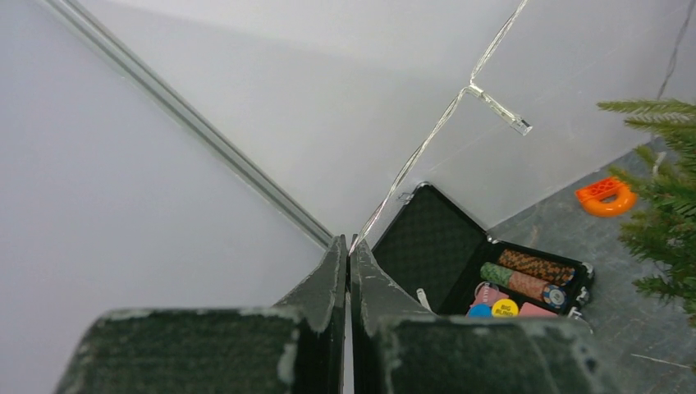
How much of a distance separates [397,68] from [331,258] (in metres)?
0.594

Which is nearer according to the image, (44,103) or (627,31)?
(44,103)

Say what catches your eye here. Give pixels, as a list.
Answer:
- fairy-light wire (471, 88)

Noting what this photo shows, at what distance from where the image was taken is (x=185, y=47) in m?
0.599

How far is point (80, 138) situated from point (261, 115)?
292mm

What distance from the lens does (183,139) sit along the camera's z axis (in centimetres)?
63.2

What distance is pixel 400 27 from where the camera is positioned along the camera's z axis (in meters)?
0.606

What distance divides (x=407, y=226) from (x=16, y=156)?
0.618 m

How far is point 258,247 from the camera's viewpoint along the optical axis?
2.088 ft

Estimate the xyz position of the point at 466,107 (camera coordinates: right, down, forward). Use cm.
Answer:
(22.1, -17.8, 69.7)

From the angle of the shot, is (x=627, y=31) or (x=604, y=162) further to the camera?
(x=604, y=162)

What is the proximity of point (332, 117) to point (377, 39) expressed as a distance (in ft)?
0.535

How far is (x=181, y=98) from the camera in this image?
0.640 metres

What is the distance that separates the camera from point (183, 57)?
607mm

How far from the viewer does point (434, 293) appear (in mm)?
761

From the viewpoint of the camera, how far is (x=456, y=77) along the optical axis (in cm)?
66.2

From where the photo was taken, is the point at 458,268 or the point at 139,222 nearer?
the point at 139,222

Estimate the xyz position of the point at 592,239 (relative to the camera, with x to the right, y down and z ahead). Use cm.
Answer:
(46.7, 7.9, 68.9)
